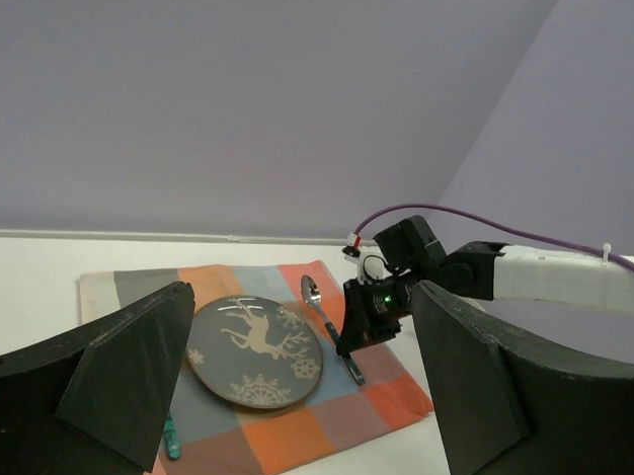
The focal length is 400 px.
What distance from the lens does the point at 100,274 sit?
630 mm

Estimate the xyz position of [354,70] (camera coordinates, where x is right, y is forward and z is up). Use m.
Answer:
(0.072, 0.747, 0.314)

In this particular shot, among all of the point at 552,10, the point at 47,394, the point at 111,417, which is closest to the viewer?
the point at 47,394

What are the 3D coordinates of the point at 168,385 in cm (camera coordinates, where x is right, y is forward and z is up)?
(-4.7, 12.5, -4.7)

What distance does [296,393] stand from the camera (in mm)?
563

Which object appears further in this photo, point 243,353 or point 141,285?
point 141,285

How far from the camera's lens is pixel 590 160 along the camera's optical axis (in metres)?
0.774

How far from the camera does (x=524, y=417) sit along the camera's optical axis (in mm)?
70

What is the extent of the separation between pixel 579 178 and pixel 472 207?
0.254 metres

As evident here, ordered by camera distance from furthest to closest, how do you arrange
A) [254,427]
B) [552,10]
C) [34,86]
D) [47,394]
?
[552,10] > [34,86] > [254,427] > [47,394]

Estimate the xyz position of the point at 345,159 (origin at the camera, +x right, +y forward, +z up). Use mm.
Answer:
(63, 868, 170)

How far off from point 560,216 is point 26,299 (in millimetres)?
966

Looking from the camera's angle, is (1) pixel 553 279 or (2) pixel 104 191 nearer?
(1) pixel 553 279

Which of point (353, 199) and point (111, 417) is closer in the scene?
point (111, 417)

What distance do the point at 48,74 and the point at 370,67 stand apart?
52.8 centimetres

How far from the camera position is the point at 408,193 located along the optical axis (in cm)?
101.9

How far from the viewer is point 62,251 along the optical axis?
64.7 centimetres

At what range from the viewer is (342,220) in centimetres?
98.1

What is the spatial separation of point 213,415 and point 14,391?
49.0cm

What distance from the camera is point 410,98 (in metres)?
0.838

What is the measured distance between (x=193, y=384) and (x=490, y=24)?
0.862 m

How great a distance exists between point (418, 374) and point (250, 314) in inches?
12.38

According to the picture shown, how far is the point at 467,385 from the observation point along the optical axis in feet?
0.318
